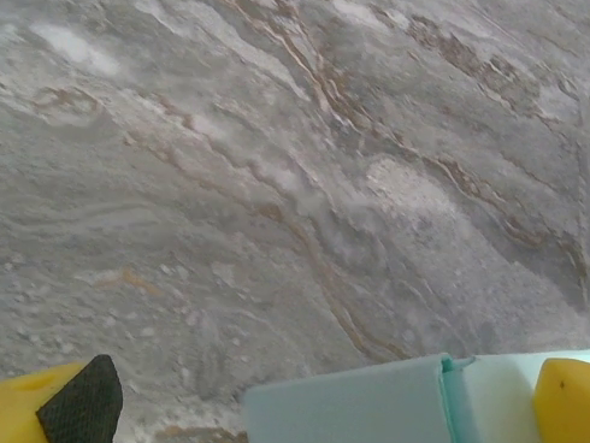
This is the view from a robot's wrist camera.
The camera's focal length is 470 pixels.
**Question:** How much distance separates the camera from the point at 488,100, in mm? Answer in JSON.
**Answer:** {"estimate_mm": 300}

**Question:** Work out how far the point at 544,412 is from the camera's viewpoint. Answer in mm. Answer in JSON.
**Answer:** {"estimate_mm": 89}

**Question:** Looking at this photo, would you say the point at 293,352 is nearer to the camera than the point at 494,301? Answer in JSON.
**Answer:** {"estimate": true}

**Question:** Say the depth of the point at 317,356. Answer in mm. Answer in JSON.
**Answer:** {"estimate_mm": 188}

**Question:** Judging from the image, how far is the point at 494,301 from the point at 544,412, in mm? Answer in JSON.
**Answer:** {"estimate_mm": 164}

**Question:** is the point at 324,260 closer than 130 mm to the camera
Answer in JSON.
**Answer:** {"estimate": false}

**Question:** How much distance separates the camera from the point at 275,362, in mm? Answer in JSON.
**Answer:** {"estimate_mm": 180}

